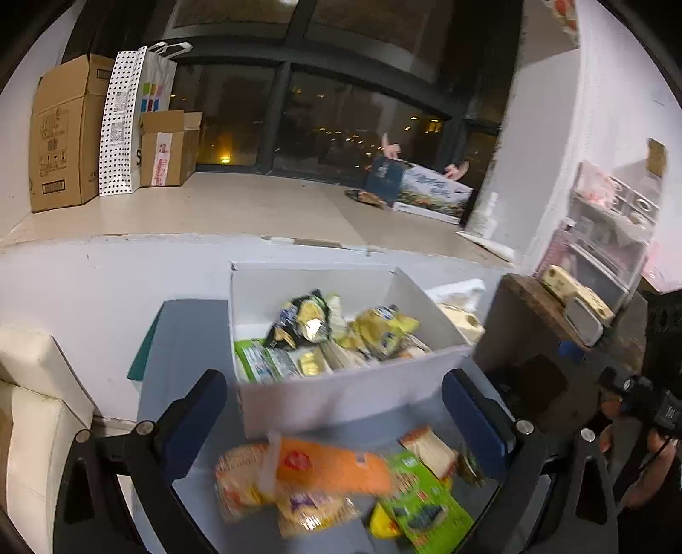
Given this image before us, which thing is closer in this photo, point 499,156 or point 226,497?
point 226,497

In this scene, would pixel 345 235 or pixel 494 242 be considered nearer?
pixel 345 235

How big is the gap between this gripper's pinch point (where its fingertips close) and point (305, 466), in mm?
160

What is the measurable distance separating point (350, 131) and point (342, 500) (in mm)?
1018

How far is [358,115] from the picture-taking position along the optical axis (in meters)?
0.791

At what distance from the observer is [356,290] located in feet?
1.488

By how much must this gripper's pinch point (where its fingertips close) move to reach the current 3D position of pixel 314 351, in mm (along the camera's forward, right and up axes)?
(241, -31, -47)

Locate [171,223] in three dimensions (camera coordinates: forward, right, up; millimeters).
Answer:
(385, -290, 125)

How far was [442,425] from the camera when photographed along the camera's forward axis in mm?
334

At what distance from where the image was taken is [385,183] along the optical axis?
0.807 metres

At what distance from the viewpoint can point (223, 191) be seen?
1.904ft

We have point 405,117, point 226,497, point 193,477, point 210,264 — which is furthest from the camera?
point 405,117

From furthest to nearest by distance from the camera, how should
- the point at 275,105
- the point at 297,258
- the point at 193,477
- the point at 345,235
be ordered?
the point at 275,105 → the point at 345,235 → the point at 297,258 → the point at 193,477

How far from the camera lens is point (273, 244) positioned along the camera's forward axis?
0.425m

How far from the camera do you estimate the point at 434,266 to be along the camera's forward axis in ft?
1.820

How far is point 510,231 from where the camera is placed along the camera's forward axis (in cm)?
69.3

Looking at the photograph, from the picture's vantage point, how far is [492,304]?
2.383ft

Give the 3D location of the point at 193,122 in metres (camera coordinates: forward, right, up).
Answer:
(0.619, -0.461, 0.557)

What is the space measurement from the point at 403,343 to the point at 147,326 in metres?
0.484

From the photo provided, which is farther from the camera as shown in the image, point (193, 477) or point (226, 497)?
point (193, 477)

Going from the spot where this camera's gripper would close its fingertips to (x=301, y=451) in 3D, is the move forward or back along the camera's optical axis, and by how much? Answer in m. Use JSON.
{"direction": "forward", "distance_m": 0.101}

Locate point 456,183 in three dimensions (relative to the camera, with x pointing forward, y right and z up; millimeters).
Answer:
(776, 415, 384)

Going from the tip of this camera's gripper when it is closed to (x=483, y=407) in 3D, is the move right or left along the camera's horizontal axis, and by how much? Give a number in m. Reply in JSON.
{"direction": "right", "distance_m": 0.052}

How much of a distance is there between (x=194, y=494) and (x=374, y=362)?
282mm

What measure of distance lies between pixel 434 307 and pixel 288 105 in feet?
2.653

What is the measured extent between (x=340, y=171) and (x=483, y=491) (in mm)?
1014

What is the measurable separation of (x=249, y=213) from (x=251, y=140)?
1.538 feet
